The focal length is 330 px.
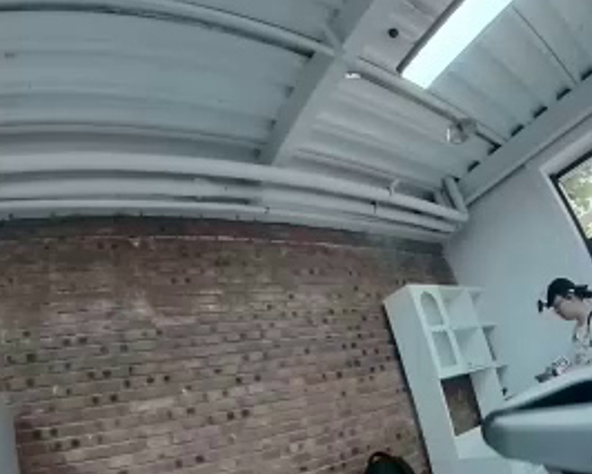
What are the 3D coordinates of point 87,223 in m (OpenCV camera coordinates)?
(-1.172, -0.136, 1.802)

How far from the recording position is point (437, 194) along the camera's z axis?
137.16 inches

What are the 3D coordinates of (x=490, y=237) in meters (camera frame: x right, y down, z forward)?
(1.876, -0.089, 3.126)

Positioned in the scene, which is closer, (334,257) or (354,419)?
(354,419)

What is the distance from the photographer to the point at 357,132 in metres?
2.534

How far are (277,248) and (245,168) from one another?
2.058ft

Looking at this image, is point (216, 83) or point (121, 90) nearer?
point (121, 90)

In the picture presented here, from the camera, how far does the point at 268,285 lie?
2125 mm

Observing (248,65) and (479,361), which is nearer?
(248,65)

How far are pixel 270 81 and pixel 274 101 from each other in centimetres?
15.0

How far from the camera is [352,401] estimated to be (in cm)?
192.3

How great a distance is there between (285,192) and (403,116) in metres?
1.067

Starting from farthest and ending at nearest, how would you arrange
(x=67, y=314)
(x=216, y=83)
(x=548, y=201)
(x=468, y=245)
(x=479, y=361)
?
(x=468, y=245), (x=548, y=201), (x=479, y=361), (x=216, y=83), (x=67, y=314)

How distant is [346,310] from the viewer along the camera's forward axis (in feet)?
7.649

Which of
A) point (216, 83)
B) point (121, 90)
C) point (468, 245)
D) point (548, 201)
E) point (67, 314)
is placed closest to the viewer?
point (67, 314)

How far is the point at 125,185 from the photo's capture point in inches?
67.98

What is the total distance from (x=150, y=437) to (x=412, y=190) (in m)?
3.094

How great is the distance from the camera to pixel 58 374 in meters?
1.268

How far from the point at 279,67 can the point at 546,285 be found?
2.662 m

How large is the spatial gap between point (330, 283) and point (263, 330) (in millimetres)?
686

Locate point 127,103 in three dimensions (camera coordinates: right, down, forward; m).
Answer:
(-0.888, -0.772, 1.801)

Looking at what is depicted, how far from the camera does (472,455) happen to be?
169.6cm

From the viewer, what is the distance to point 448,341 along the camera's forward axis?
222.9 centimetres
